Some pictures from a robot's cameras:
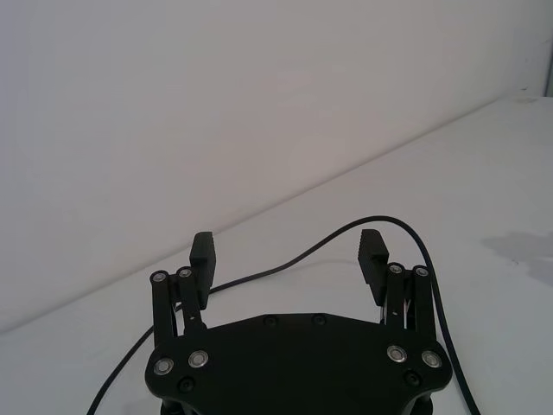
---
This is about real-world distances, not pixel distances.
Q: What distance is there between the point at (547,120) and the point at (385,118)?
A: 34.3cm.
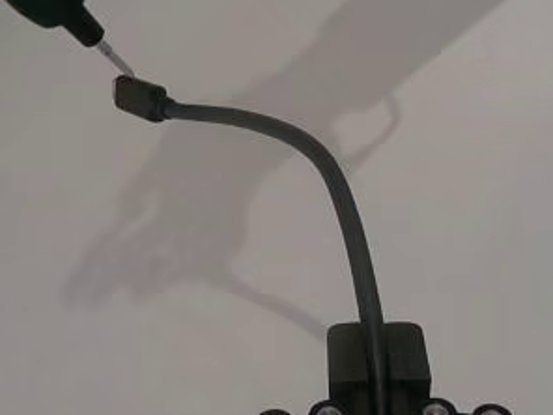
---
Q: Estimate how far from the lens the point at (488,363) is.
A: 25.7cm.
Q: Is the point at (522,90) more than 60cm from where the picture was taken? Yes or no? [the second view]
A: No.
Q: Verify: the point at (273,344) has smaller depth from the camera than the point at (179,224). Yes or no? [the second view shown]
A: Yes.
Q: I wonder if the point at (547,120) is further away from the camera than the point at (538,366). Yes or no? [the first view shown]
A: Yes.
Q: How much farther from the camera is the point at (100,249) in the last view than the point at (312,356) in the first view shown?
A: 33.2cm.
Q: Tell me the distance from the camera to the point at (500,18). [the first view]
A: 62.9cm.
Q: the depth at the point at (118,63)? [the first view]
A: 36.0cm.
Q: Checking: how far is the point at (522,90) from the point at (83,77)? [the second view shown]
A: 35.0cm.
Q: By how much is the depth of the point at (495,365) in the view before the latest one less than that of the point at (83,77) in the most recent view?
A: 30.2cm.
